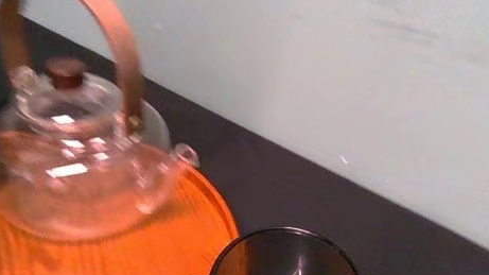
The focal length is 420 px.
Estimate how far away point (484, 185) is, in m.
0.370
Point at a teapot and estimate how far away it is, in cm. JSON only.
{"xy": [80, 164], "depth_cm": 29.6}
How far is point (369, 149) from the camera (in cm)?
42.5
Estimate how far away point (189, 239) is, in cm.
34.3
